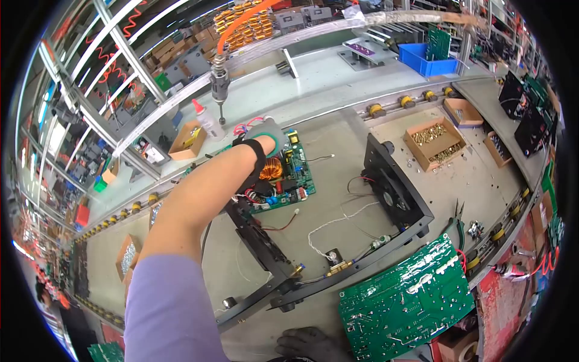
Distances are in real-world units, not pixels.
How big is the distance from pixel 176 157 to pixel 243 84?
0.463m

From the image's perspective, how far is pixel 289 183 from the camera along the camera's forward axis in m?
0.433

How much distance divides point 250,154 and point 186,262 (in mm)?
185

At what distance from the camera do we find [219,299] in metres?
0.347

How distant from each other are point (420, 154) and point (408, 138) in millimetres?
73

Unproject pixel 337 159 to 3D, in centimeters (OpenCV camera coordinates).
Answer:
(12.7, -4.2, 45.0)

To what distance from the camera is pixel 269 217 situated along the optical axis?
0.418 metres

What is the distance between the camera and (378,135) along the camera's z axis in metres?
0.551

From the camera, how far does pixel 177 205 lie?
17.6cm

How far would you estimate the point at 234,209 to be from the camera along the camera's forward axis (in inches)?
12.48

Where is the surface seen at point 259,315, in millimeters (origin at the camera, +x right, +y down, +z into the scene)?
(-56, 289, 299)

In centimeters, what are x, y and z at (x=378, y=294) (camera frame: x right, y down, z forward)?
(15.0, 19.3, 22.9)

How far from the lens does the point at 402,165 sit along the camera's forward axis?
0.481 m

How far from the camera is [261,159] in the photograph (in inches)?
12.35

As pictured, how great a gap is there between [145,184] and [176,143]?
24.0 cm

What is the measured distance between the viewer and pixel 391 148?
0.975 ft
